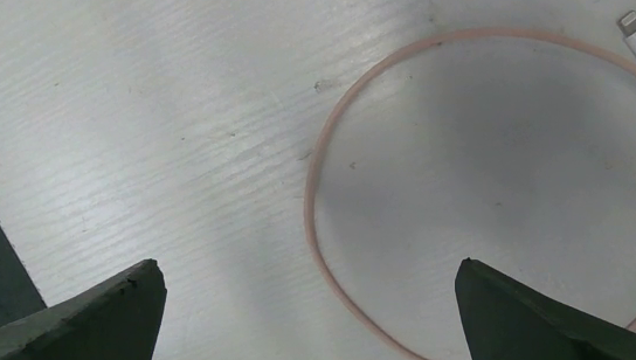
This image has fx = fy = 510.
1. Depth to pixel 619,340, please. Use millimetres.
84 mm
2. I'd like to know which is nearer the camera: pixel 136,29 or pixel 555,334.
pixel 555,334
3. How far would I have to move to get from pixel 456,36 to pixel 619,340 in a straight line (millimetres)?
137 mm
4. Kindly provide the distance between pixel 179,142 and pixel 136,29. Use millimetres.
51 mm
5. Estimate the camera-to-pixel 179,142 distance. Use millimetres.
230 mm
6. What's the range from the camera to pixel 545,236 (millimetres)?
206 mm
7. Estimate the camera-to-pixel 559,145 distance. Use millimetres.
198 mm
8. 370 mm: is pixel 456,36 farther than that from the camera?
nope
